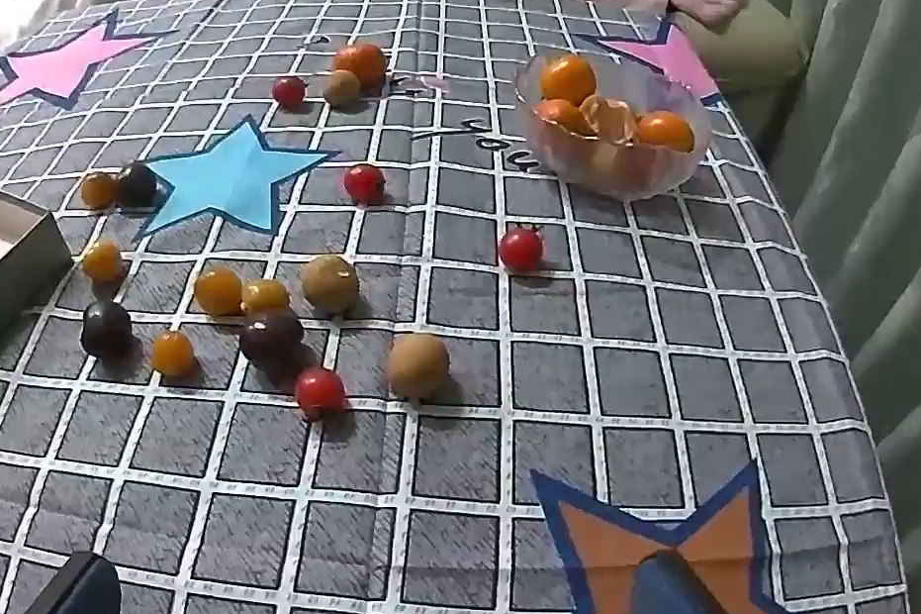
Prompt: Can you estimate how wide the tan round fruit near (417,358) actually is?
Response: around 0.026 m

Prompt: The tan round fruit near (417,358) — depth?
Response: around 0.242 m

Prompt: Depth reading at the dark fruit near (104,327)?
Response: around 0.261 m

